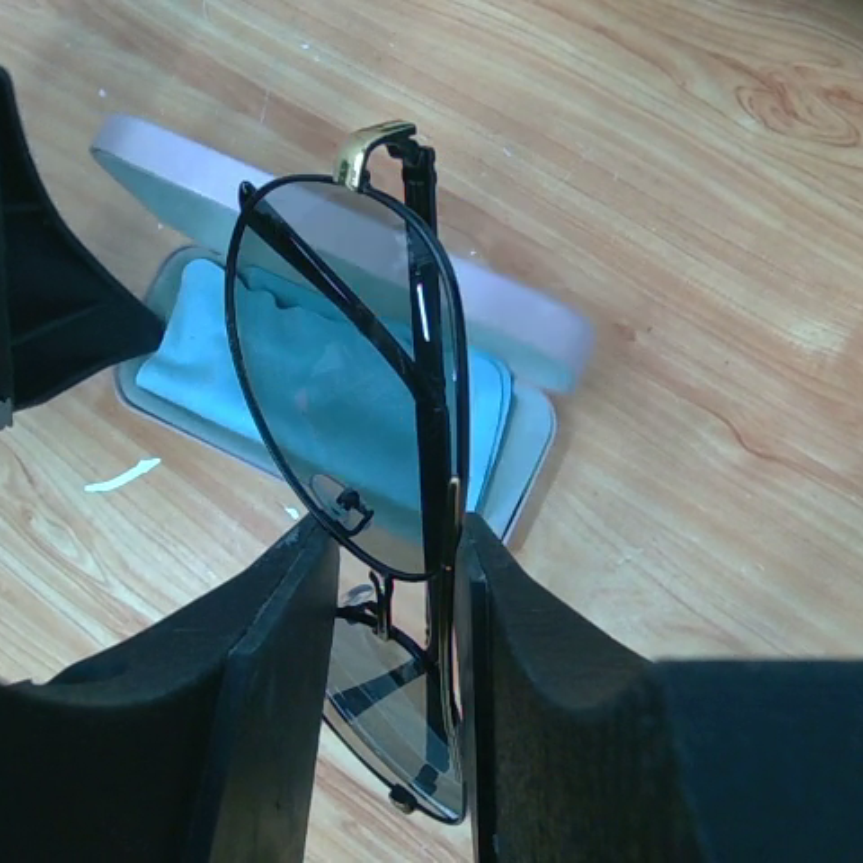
(1) How far is the case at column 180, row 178 beyond where the jaws currently end, along the gripper axis? Roughly is fine.
Solution: 5 inches
(2) Can you see if the light-blue cloth at column 311, row 360 is left of the fingertips? Return a boolean.
Solution: true
(3) What's the range from the camera to the light-blue cloth at column 311, row 360? Roughly is fine.
Solution: 5 inches
